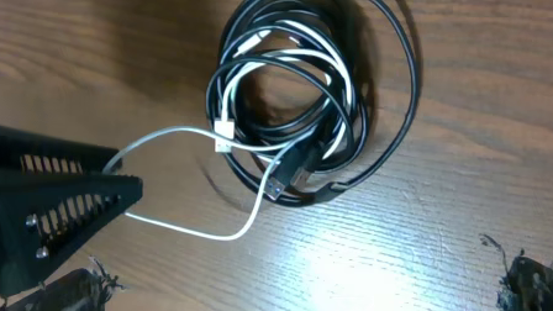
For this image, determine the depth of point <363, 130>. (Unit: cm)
About 26.3 centimeters.

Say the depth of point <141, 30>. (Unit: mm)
Looks like 347 millimeters.

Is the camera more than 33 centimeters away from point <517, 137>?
No

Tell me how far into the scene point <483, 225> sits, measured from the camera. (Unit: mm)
Point <483, 225> sits about 251 millimeters away.

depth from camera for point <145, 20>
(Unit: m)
0.343 meters, roughly.

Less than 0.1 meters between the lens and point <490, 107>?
No

